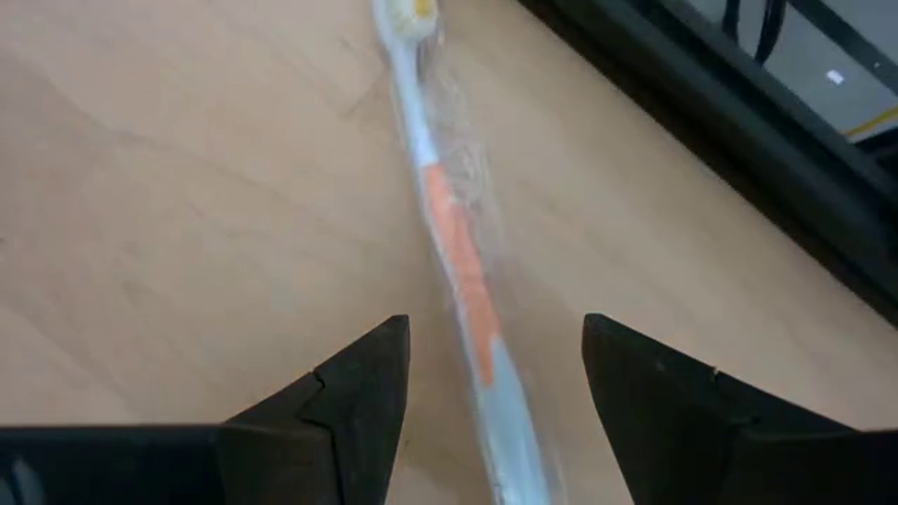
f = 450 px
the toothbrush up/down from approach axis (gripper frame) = Down 4.2 cm.
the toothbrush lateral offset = Right 0.6 cm.
